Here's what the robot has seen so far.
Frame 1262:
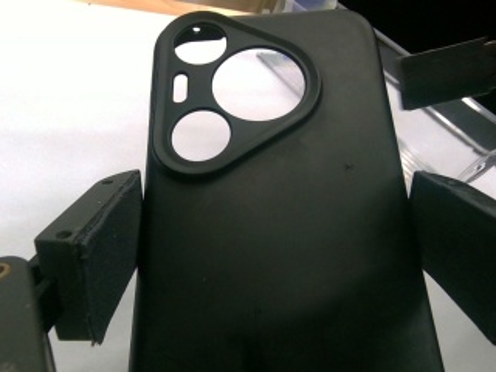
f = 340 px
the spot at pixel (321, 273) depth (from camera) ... 8.4cm.
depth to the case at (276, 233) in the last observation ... 8.6cm.
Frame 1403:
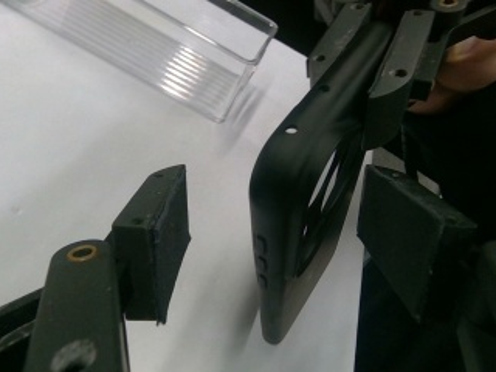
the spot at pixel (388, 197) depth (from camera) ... 9.1cm.
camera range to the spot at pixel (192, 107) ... 32.8cm.
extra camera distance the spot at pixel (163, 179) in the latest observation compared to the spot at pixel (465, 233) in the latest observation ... 2.8cm.
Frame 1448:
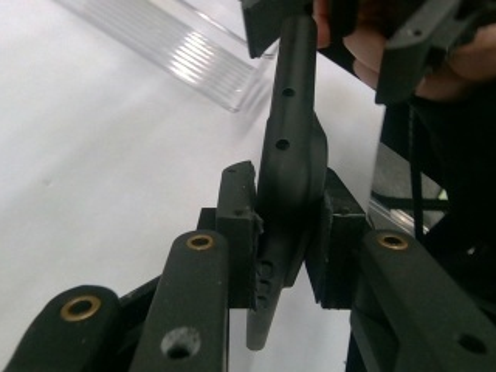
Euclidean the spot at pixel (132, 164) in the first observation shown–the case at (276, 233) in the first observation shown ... 14.9cm.
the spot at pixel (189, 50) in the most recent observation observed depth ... 37.1cm.
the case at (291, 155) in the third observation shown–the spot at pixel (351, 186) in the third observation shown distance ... 30.0cm.
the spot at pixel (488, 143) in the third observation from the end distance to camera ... 25.9cm.
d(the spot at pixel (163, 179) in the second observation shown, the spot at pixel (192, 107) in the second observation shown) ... 24.3cm.
